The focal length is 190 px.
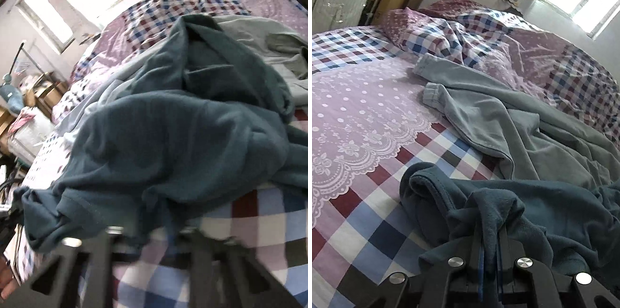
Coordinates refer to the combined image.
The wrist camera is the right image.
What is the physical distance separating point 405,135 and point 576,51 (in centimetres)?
79.4

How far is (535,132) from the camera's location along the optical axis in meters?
0.402

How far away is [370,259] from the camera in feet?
0.369

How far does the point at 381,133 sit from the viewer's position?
0.226 m

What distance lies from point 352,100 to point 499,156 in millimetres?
246

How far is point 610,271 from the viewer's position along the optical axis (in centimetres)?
17.1

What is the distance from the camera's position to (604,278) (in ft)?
0.559

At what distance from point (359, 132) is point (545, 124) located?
0.422m

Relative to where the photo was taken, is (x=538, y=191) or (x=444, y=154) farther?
(x=444, y=154)

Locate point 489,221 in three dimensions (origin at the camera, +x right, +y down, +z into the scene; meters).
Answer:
(0.013, 0.037, 0.099)

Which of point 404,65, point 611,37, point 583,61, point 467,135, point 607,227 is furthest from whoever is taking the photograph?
point 611,37

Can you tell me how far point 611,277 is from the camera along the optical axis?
166 mm

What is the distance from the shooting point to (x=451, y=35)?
49.4 centimetres

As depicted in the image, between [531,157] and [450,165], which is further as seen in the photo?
[531,157]

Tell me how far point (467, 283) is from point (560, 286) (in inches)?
1.46

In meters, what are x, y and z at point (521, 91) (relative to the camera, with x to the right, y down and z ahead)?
(0.139, -0.163, 0.457)

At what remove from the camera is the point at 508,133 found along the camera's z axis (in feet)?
1.077
